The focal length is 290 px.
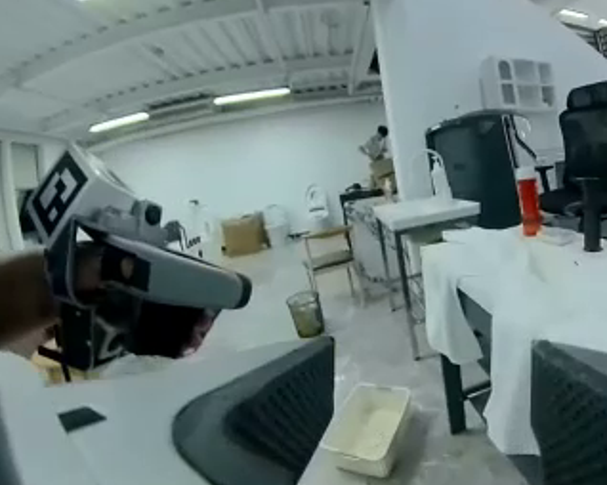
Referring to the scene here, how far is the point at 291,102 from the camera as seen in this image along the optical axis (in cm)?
518.7

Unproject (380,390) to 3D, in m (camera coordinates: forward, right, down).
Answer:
(1.193, 0.293, 0.656)

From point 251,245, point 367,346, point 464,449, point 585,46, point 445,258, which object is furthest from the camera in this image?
point 251,245

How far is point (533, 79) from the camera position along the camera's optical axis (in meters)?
2.26

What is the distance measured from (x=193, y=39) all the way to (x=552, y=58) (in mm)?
4539

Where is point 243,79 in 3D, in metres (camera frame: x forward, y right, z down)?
(4.071, -1.024, -2.326)

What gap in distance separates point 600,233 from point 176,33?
13.039 ft

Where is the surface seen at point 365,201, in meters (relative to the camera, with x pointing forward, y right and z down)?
(2.409, 0.510, -0.345)

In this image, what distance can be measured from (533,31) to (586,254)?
12.916 feet

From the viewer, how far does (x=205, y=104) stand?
16.344 ft

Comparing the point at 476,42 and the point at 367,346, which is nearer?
the point at 367,346

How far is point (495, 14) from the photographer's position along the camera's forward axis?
2281 millimetres

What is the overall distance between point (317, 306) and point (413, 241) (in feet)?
3.11

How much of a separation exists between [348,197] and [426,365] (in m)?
2.22

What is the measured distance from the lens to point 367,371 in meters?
1.53

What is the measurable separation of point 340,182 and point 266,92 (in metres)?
2.22

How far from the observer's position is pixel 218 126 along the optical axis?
564.5cm

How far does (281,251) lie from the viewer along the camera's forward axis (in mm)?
5201

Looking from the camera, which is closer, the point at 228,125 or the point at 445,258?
the point at 445,258

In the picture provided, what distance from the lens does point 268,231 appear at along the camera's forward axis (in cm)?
573.1

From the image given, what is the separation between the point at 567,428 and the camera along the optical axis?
0.05m

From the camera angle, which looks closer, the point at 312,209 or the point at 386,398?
the point at 386,398

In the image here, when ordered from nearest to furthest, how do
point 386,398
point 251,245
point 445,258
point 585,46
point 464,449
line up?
point 445,258 < point 464,449 < point 386,398 < point 585,46 < point 251,245
